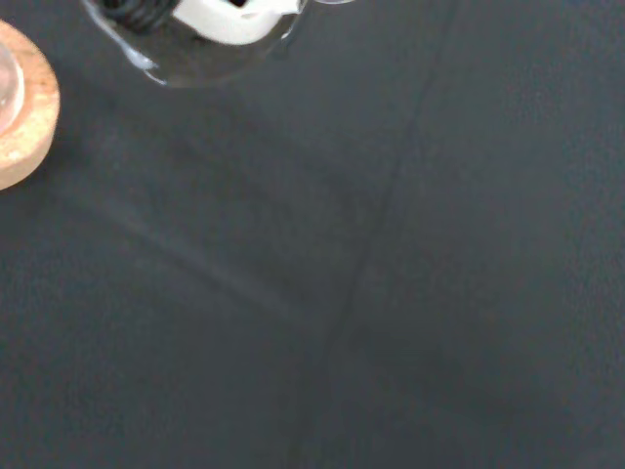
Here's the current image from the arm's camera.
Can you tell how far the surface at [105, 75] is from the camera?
Approx. 31.8 centimeters
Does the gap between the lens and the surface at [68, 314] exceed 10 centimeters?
Yes
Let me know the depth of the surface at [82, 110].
Approx. 30.7 centimeters
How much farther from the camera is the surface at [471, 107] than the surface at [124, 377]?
Approx. 17.0 centimeters
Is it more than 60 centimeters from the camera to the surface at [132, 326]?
No
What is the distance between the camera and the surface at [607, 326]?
Approx. 45.6 centimeters
